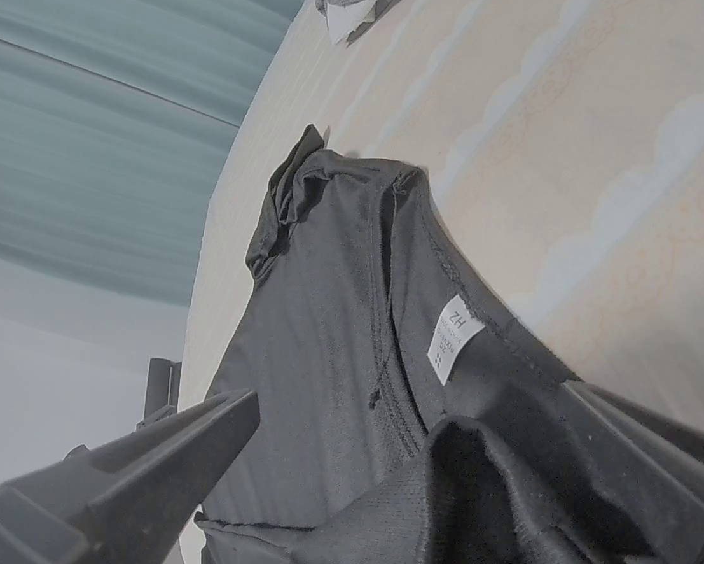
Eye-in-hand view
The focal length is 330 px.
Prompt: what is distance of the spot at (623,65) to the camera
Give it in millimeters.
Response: 75 millimeters

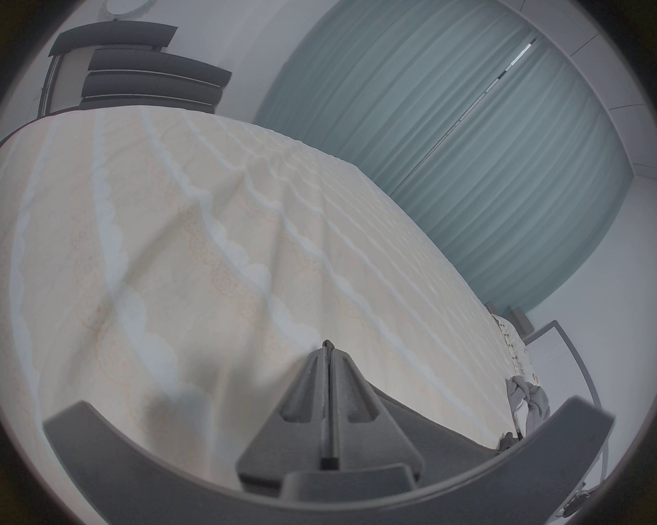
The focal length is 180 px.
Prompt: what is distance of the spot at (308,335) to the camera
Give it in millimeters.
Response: 117 millimeters

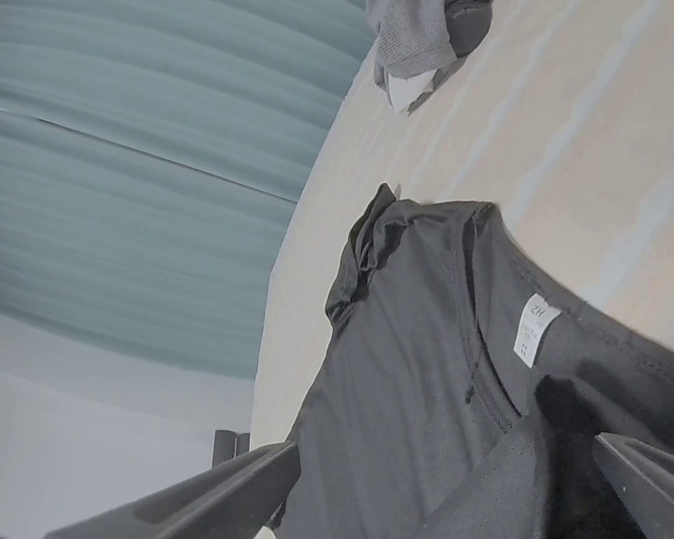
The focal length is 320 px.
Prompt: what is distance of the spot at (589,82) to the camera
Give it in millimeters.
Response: 131 millimeters

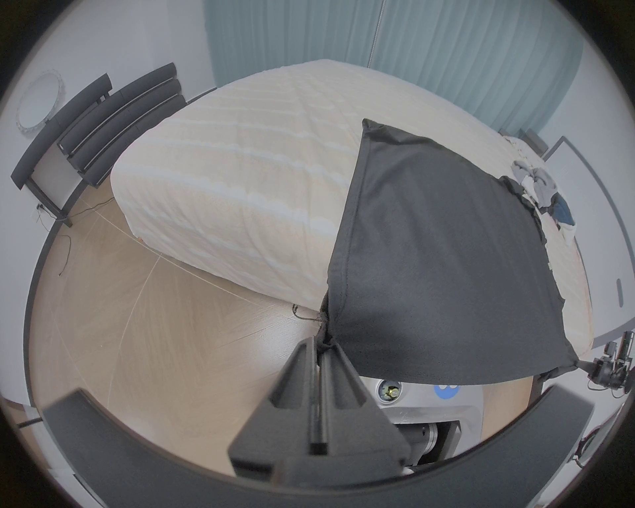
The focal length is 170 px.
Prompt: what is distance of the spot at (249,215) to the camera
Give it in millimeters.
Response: 191 millimeters

